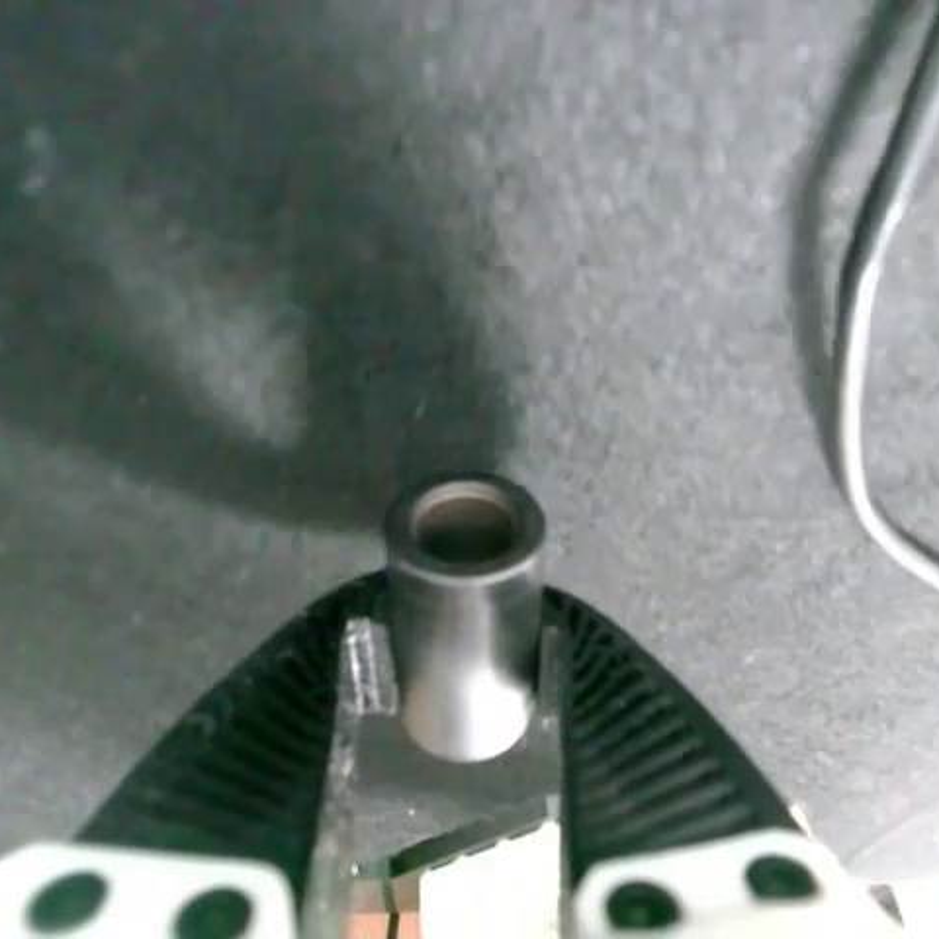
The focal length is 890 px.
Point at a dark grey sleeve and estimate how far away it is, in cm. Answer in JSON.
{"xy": [466, 589], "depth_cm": 10.3}
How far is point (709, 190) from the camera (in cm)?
9.5
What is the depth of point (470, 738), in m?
0.12
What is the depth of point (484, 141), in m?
0.09
